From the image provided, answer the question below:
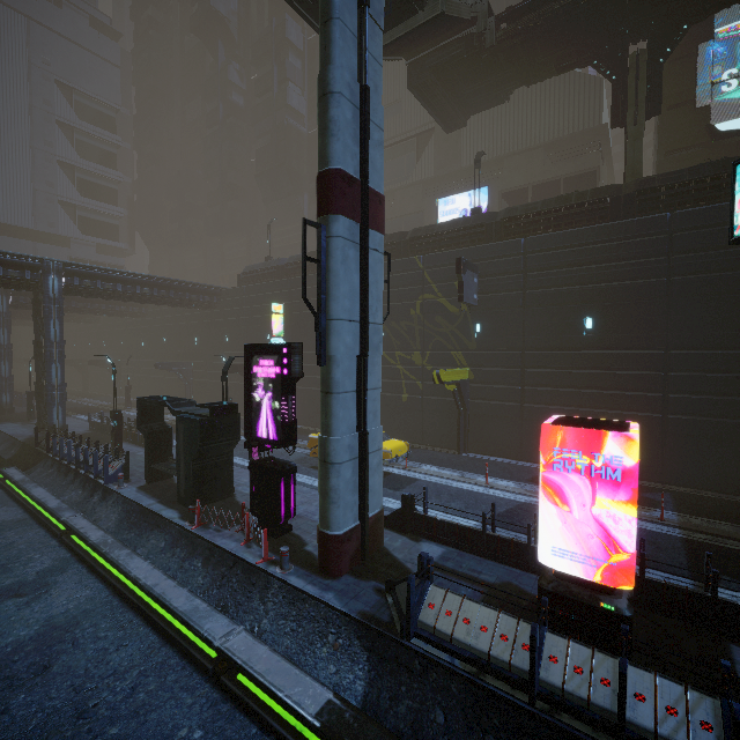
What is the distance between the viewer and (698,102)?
76.0 ft

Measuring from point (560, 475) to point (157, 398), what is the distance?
18780mm

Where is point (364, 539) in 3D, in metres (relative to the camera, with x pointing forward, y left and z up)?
(9.99, 0.14, -4.57)

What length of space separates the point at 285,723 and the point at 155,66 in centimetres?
9386

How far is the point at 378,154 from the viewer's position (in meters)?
10.2

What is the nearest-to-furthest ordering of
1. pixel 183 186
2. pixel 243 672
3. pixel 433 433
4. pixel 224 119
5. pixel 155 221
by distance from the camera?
pixel 243 672, pixel 433 433, pixel 224 119, pixel 183 186, pixel 155 221

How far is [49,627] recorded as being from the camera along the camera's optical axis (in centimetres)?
923

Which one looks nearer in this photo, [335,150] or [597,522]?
[335,150]

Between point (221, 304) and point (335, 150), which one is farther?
point (221, 304)

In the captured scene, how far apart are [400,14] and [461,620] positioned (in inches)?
857

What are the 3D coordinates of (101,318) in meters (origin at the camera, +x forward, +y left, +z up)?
(53.00, 38.51, 7.37)

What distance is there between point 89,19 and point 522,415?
89560 millimetres

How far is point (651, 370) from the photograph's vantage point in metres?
16.7

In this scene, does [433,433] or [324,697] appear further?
[433,433]

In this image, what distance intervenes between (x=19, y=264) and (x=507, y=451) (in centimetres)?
3246

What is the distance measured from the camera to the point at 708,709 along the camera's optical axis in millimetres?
5320

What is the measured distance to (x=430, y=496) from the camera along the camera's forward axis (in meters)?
15.0

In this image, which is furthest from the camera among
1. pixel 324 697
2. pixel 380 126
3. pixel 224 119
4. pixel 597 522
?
pixel 224 119

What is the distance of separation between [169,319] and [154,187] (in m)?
41.8

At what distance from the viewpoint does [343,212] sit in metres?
9.06

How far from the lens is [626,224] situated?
16.9 meters

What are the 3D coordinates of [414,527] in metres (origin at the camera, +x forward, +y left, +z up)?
(11.77, -1.42, -5.02)

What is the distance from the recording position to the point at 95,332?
54.4 metres
